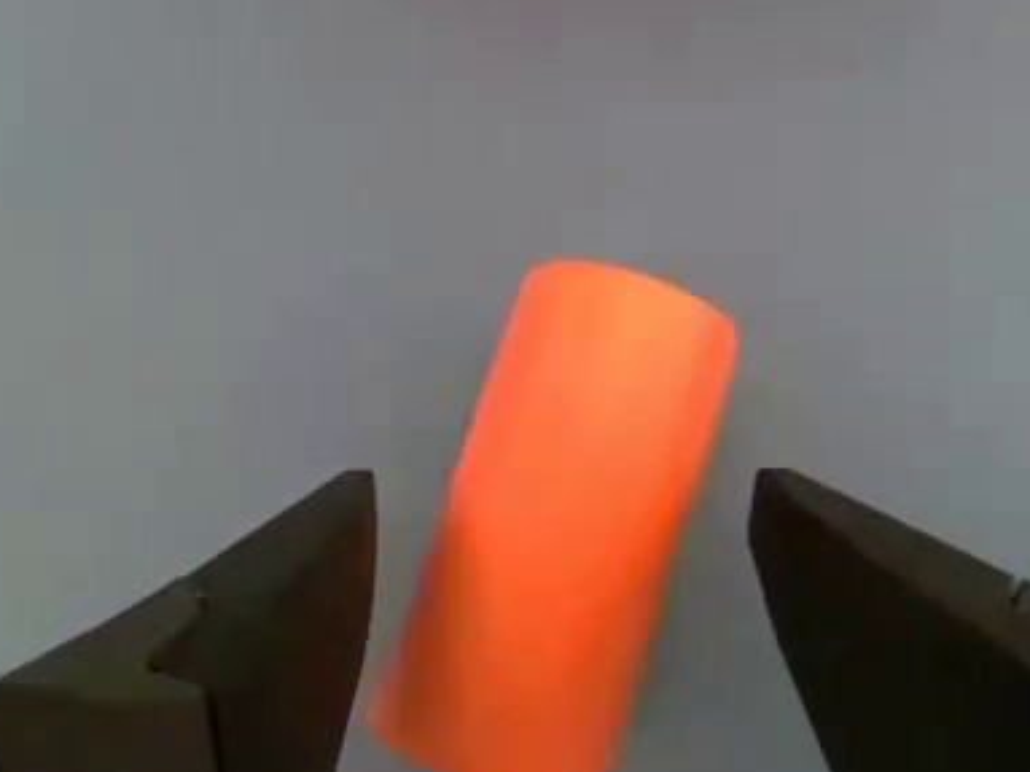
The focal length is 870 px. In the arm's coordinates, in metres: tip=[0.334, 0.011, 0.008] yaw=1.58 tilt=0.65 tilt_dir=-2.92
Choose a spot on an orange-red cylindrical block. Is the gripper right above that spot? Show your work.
Orange-red cylindrical block: pixel (566, 525)
Spot straight below the gripper: (562, 502)
Gap right in the picture ≈ 0.001 m
Gap up in the picture ≈ -0.004 m
Picture right, in the arm's axes = (cos(yaw), sin(yaw)) = (cos(1.58), sin(1.58)) = (-0.009, 1.000)
Picture up, in the arm's axes = (-sin(yaw), cos(yaw)) = (-1.000, -0.009)
Move = gap right · picture right + gap up · picture up = 0.001 · (-0.009, 1.000) + (-0.004) · (-1.000, -0.009) = (0.004, 0.001) m
Target = tip + move = (0.334, 0.011) + (0.004, 0.001) = (0.338, 0.012) m
Distance to move = √(0.004² + 0.001²) = 0.004 m
Lined up (within 0.02 m)? 0.004 < 0.02, so yes
